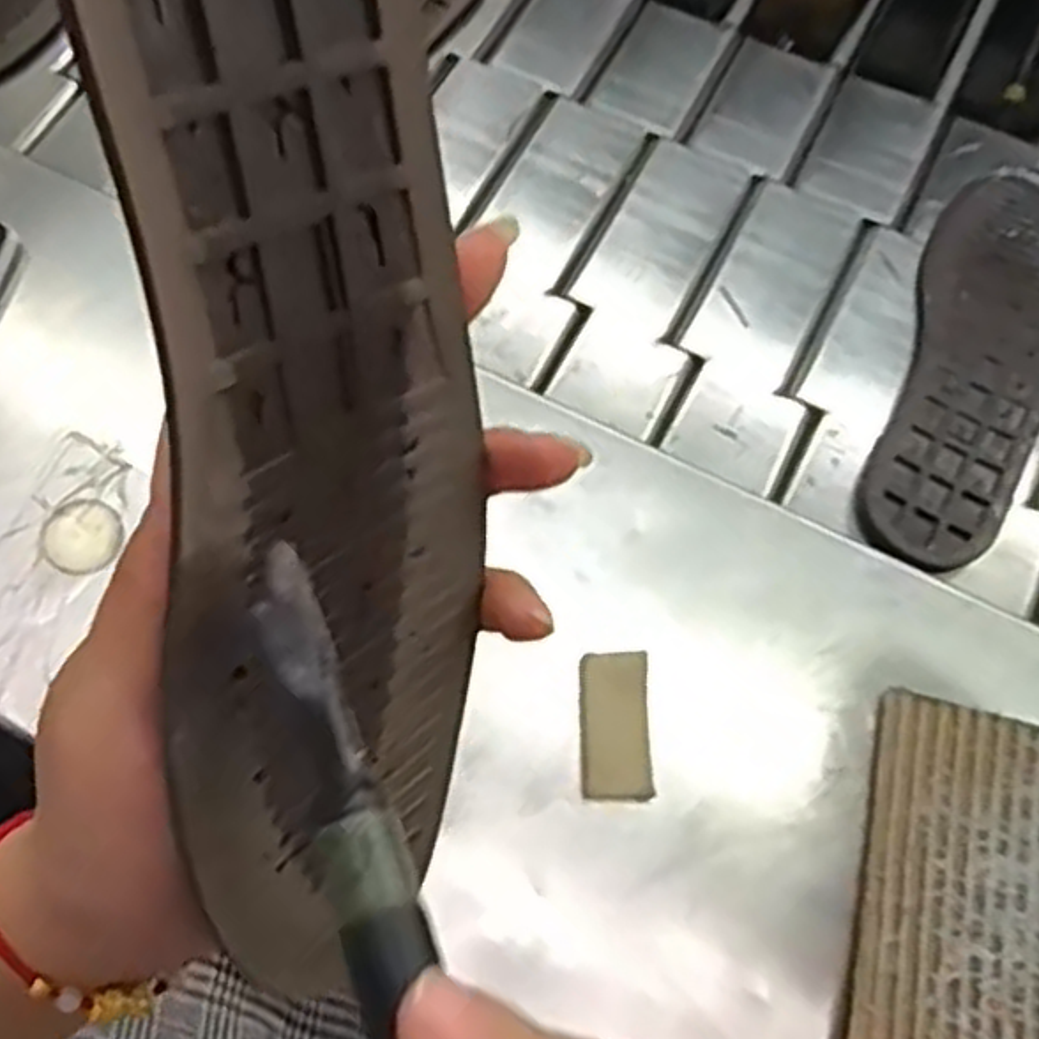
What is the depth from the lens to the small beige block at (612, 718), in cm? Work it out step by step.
Opposite edges: (615, 652), (618, 803)
Real size across the line of sight ~ 6.1 cm
Apparent size = sqrt((618 - 615)**2 + (803 - 652)**2) = 151 px
Focal length ~ 1110 px
Distance = focal length * real size / apparent size = 1110 * 6.1 / 151 = 44.8 cm
